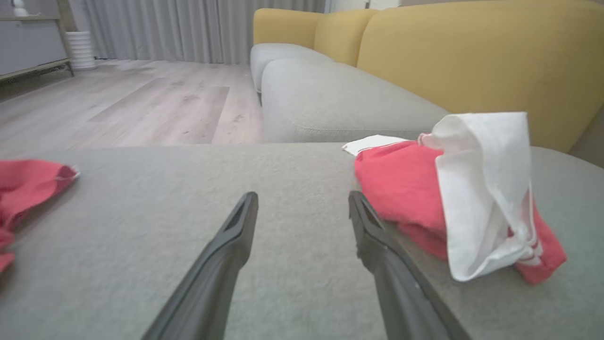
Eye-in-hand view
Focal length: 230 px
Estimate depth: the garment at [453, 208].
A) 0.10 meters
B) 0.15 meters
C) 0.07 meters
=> B)
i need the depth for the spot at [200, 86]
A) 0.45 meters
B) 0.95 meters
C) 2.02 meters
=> C)
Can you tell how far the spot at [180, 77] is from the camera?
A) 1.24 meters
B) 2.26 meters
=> B)
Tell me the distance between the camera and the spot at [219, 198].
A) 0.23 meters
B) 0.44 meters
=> A)
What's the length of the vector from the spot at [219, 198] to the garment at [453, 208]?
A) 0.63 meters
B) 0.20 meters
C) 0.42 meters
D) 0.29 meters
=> B)
